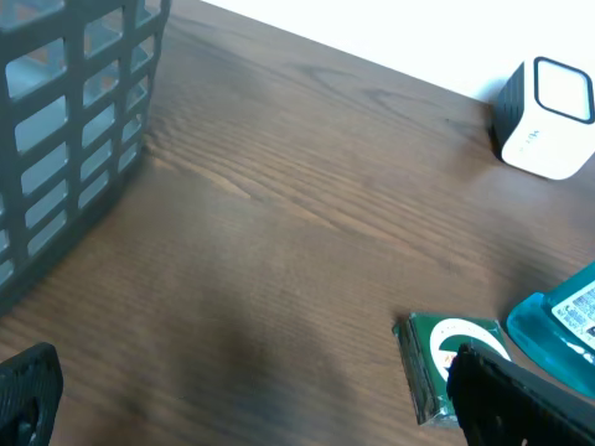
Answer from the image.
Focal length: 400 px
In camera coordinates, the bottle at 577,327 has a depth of 25.1 centimetres.
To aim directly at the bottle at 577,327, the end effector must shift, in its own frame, down.
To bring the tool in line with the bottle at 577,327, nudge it right.
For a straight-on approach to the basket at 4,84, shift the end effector 7.3 centimetres to the left and 5.7 centimetres up.
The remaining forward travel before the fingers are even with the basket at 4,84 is 5.4 centimetres.
